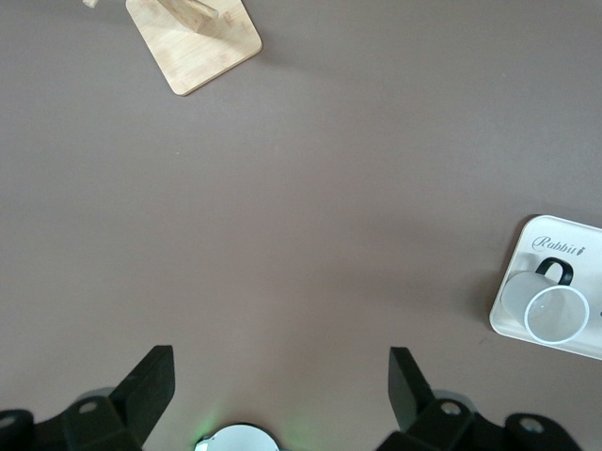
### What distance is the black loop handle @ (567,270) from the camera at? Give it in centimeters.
55.4

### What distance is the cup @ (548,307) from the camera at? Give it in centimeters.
62.0

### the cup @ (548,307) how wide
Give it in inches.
3.7

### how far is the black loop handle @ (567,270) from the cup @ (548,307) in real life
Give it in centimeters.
9.9

